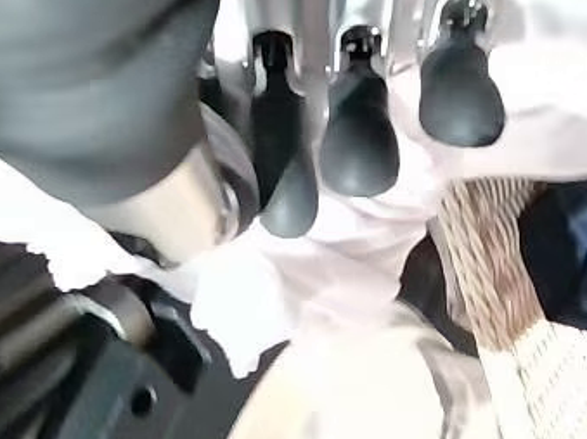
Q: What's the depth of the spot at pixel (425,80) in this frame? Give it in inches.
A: ~4.5 inches
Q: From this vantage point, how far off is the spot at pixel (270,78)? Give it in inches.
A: ~4.6 inches
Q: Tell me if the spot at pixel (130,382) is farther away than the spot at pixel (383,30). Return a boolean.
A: True
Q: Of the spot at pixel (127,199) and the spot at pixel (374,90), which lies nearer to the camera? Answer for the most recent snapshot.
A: The spot at pixel (127,199)
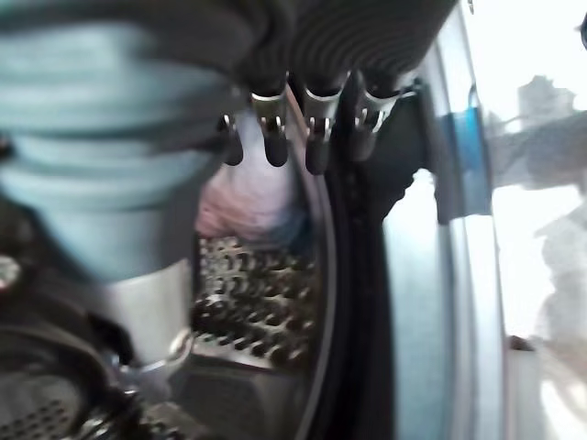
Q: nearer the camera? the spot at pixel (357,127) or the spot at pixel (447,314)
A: The spot at pixel (357,127)
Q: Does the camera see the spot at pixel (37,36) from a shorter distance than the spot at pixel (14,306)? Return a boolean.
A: True
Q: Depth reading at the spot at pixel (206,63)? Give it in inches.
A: ~2.4 inches
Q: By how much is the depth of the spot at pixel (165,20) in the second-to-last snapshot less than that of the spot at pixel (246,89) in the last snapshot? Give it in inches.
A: 0.9 inches
